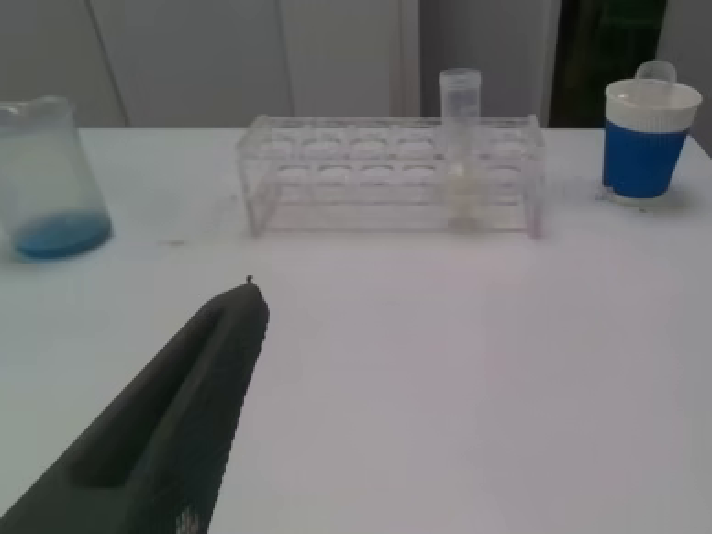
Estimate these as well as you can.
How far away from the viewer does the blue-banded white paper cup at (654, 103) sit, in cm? 48.9 cm
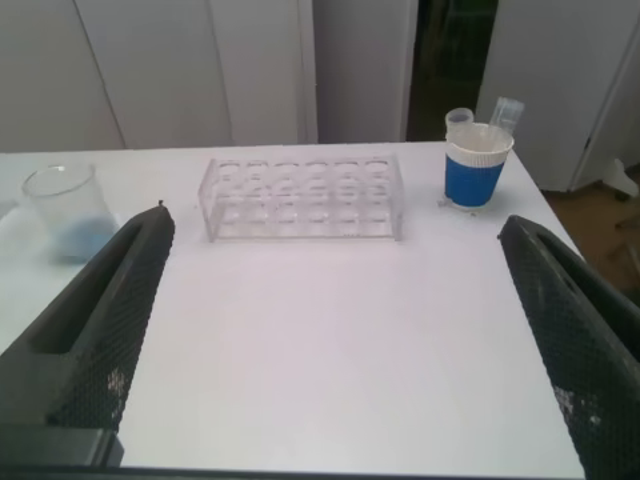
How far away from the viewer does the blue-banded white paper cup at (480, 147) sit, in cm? 50.4 cm
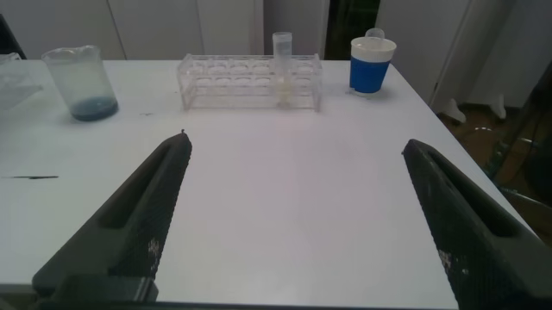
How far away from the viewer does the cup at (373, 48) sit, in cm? 48.8 cm
